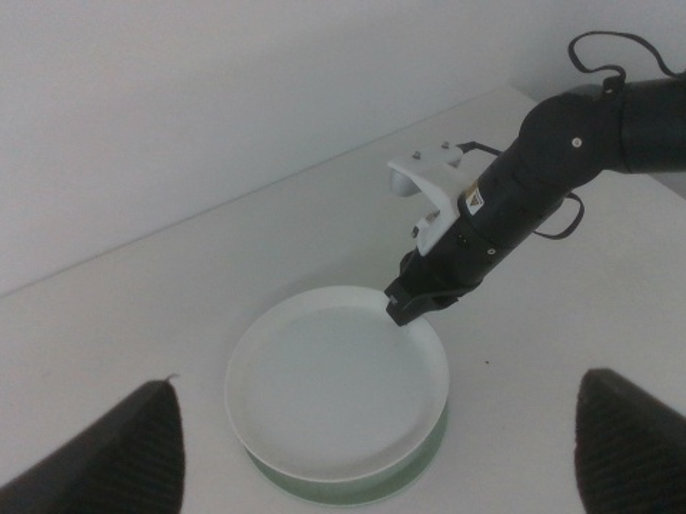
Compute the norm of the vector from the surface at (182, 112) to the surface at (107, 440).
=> Roughly 600 mm
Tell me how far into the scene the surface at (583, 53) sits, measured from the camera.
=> Roughly 1002 mm
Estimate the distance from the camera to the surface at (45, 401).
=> Roughly 588 mm
